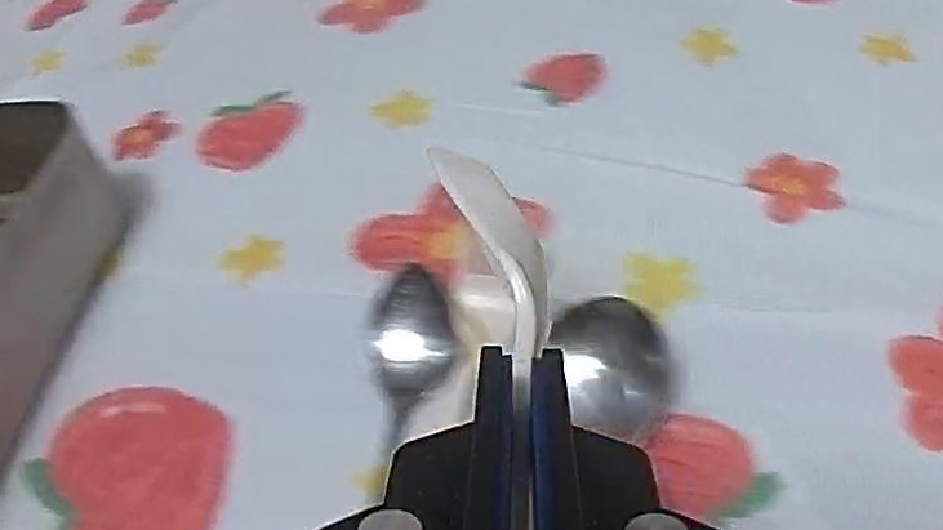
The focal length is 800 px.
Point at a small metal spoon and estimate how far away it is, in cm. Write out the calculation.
Position in the image: (412, 343)
Edge pixels: (372, 367), (459, 353)
Size in pixels = √((459 − 372)² + (367 − 353)²) = 88 px
Actual size ≈ 2.7 cm
Distance from the camera = focal length × actual size ÷ size in pixels = 800 × 2.7 ÷ 88 = 24.5 cm
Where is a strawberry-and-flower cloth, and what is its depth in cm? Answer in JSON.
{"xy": [857, 93], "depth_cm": 30.7}
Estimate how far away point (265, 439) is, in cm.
22.9
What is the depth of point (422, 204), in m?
0.294
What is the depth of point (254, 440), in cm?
22.8
